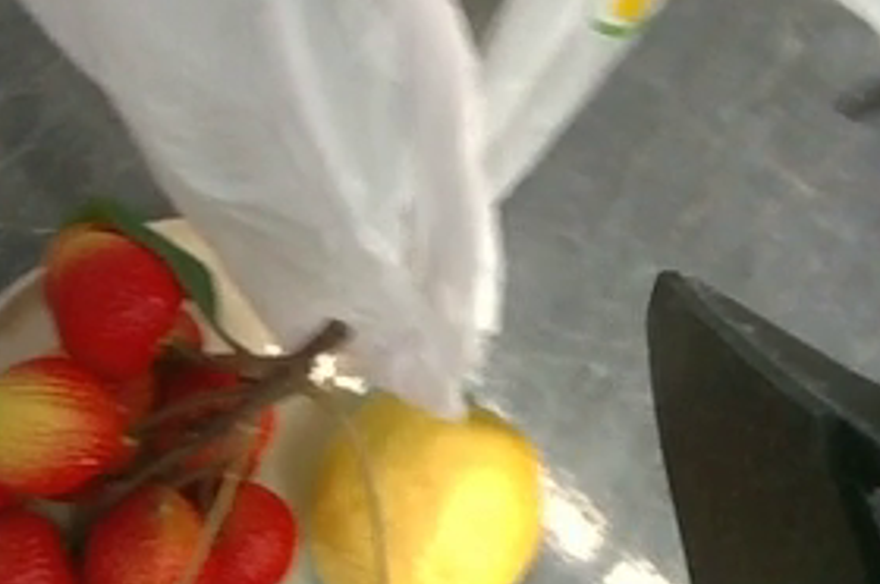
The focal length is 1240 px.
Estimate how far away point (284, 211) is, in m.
0.339
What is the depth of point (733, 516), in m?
0.119
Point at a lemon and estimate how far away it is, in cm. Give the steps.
Location: (454, 478)
Edge pixels: (311, 511), (536, 551)
Apparent size = √((536 − 311)² + (551 − 511)²) = 229 px
Real size ≈ 7.2 cm
Distance = focal length × real size / apparent size = 1240 × 7.2 / 229 = 39.0 cm
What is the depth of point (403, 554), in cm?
36.9
